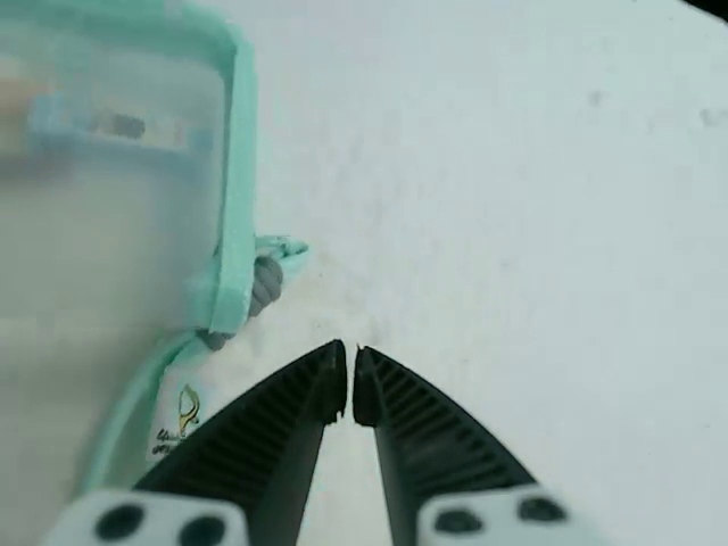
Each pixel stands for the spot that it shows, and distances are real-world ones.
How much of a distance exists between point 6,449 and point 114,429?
0.030 meters

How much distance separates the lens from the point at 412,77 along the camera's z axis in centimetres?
28.6

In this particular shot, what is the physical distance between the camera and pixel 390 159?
0.257 meters

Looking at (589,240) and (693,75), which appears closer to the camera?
(589,240)

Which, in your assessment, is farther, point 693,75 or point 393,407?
point 693,75

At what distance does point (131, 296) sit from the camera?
0.187 metres

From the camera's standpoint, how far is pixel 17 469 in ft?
0.502

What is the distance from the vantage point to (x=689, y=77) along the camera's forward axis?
16.98 inches

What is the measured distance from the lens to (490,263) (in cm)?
25.9

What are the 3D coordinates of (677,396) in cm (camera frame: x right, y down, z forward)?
(16.7, 6.8, 28.4)

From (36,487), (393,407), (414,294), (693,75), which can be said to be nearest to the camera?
(393,407)

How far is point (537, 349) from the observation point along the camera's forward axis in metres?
0.252

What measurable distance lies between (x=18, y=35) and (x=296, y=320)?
0.537 ft

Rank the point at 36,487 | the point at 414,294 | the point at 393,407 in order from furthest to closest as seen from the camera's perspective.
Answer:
the point at 414,294 → the point at 36,487 → the point at 393,407

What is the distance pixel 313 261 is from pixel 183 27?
0.402 ft

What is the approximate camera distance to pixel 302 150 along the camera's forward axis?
237 millimetres

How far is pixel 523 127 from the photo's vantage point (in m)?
0.311

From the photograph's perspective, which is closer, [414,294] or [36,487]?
[36,487]

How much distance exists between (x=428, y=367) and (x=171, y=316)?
10.7cm

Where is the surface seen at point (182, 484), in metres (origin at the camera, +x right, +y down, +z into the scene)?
(-0.031, 0.034, 0.083)

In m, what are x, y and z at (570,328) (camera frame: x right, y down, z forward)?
(0.103, 0.029, 0.270)

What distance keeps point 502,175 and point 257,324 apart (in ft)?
0.536

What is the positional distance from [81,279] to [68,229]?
20 mm
